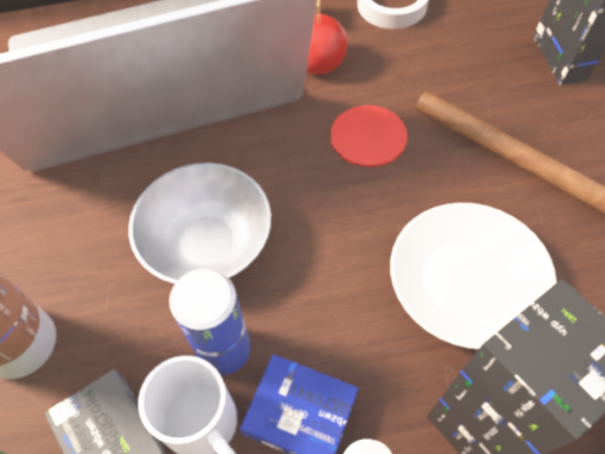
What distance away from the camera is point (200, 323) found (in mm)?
445

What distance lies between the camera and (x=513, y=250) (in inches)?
24.05

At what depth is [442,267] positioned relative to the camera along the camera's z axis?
2.001ft

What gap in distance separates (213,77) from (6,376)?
0.369 metres

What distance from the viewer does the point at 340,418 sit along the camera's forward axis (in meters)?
0.509

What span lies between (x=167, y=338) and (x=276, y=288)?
0.123 metres

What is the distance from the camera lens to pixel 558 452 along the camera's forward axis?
0.518 meters

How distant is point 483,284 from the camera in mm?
599

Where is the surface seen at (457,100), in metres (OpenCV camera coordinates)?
(0.193, -0.157, 0.732)

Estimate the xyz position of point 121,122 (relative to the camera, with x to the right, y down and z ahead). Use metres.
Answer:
(-0.203, -0.117, 0.644)

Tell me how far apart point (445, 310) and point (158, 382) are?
28.9 centimetres

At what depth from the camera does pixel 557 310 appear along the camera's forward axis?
36.8 cm

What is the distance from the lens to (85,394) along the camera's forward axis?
0.523m

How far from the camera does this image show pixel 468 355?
1.854ft

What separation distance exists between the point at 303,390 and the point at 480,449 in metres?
0.157

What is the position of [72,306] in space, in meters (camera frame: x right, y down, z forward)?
(-0.243, 0.084, 0.599)

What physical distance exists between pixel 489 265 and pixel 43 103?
47.9cm
